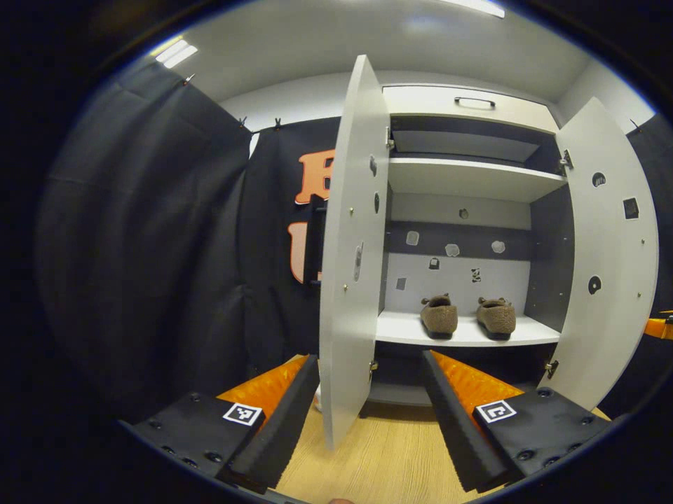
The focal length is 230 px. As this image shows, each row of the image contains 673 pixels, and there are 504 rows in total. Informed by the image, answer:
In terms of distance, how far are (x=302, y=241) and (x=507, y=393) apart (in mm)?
1029

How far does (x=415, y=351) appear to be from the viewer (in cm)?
65.5

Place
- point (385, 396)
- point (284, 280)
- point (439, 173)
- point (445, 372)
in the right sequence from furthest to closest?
point (284, 280), point (439, 173), point (385, 396), point (445, 372)

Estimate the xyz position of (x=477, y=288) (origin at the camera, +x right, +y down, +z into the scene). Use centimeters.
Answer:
(47.9, 14.5, 65.2)

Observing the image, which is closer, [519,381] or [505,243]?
[519,381]

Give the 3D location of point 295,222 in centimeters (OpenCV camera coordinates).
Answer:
(-20.4, -16.1, 108.4)

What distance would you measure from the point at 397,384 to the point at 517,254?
63.8 centimetres

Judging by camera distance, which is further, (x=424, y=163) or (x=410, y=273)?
(x=410, y=273)

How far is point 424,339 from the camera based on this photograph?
43.3 cm

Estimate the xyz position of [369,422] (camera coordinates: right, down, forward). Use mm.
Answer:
(72, 565, 468)

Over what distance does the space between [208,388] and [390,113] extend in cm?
145.7

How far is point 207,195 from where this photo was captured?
92.6 cm

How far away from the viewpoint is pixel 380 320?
1.941ft

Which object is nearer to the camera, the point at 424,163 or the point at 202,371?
the point at 424,163

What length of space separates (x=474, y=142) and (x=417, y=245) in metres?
0.469

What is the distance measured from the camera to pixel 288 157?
114.3cm

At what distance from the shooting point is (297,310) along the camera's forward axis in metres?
1.075

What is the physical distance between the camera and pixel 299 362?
0.131 metres

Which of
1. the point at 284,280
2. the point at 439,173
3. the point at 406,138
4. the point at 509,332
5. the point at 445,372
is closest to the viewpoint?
the point at 445,372

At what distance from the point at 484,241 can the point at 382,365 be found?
59.0 centimetres

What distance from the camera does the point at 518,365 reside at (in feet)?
1.512

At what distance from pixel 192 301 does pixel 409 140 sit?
113.7 centimetres

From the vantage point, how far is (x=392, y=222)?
2.501ft
